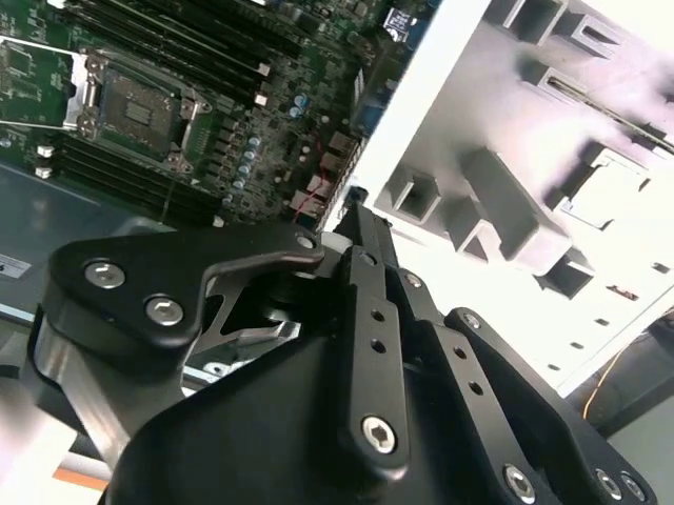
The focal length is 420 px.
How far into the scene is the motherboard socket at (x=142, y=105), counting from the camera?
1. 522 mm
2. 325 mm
2
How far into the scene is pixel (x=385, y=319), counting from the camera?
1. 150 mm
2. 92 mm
2
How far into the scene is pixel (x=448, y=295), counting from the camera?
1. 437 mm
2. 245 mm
1
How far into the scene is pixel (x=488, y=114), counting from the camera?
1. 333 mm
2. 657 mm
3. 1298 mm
1
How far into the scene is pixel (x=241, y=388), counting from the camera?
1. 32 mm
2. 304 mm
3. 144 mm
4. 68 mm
4
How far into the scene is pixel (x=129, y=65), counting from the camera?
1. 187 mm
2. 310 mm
2
